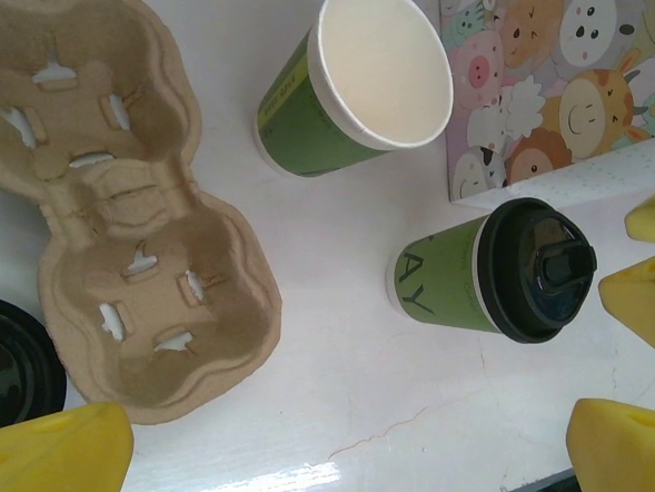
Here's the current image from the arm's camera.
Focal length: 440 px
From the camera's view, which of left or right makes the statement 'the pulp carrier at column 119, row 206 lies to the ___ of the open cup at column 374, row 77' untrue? right
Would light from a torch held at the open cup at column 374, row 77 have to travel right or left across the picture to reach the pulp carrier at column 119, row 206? left
